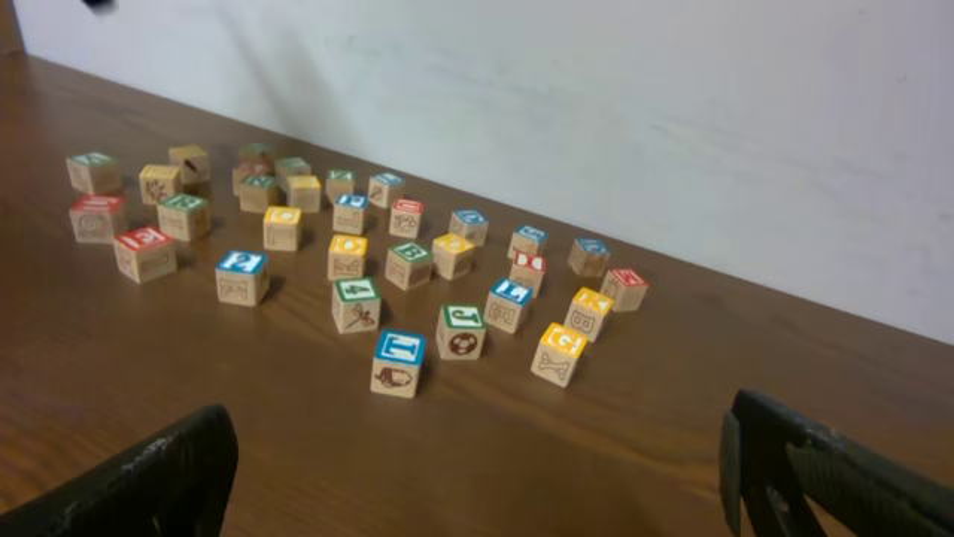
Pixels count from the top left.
Viewing this photo upside down, on which side of the blue-edged cube near [403, 345] does the yellow-faced cube near [561, 345] appear: left or right?
A. right
B. left
B. left
If a caption for this image read 'the yellow-faced cube near [561, 345] is on the right, the blue-edged cube near [403, 345] is on the left', would the caption contain an error?
A. yes
B. no
B. no
